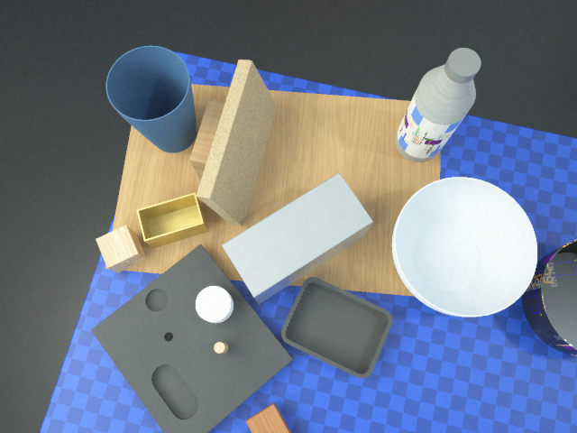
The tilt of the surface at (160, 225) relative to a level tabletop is 0 degrees.
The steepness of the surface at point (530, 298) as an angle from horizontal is 85 degrees.
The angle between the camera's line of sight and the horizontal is 75 degrees.
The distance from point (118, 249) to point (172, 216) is 3 inches.
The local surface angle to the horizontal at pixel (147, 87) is 83 degrees.
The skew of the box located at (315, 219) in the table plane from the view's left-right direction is 33 degrees.
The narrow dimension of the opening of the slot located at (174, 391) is 1 inch.
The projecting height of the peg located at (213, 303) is 1 inch.
